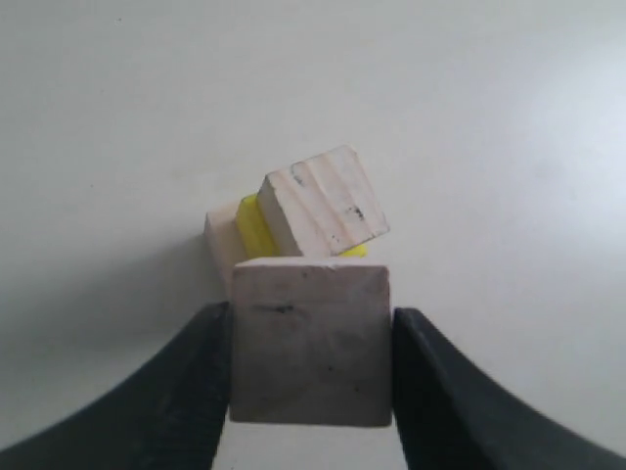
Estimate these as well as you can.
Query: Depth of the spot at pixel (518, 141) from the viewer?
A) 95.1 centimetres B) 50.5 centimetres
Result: B)
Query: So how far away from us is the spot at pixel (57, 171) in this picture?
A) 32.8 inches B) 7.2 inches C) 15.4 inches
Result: C)
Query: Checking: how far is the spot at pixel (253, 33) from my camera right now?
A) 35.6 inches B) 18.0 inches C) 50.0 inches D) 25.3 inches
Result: B)
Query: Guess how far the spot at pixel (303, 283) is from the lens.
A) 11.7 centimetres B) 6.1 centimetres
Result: A)
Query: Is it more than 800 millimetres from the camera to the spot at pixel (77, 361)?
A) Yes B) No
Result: B)
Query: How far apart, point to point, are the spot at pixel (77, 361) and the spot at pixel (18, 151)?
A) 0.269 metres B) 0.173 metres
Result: B)
